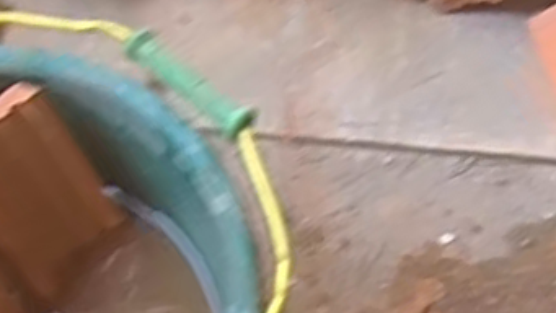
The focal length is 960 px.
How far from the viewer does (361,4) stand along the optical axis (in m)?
0.776

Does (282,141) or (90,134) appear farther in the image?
(282,141)

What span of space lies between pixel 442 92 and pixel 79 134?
318mm

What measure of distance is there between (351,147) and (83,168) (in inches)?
9.65

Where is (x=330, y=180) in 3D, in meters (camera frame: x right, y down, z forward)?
(0.039, 0.017, 0.710)

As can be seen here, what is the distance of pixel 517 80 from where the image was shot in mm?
733

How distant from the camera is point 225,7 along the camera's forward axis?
0.780 meters

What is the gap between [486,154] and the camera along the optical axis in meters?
0.704

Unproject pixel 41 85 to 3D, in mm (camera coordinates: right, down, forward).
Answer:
(-119, -36, 495)

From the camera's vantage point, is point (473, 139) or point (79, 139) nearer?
point (79, 139)

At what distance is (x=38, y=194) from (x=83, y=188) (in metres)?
0.027

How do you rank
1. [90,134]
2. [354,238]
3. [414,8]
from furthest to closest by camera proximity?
[414,8]
[354,238]
[90,134]

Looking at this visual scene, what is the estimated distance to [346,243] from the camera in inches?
27.00

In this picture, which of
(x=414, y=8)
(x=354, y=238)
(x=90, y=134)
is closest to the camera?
(x=90, y=134)

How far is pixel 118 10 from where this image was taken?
79.0 cm

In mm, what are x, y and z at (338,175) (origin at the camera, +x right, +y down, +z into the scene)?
(45, 14, 711)

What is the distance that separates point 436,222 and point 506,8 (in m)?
0.192

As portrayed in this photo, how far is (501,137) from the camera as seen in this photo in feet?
2.322

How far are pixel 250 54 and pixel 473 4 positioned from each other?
7.08 inches

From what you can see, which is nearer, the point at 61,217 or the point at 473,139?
the point at 61,217

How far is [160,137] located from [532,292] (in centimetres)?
30.9

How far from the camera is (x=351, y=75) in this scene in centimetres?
74.5

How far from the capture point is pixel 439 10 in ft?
2.508
